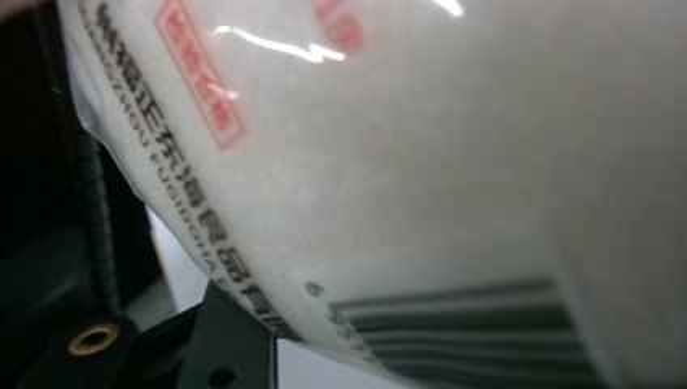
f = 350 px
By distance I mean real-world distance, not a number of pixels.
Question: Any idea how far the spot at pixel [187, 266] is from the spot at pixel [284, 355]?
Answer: approximately 0.141 m

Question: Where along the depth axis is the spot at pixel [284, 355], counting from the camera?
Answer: approximately 0.197 m

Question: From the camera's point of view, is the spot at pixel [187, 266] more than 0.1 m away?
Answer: yes

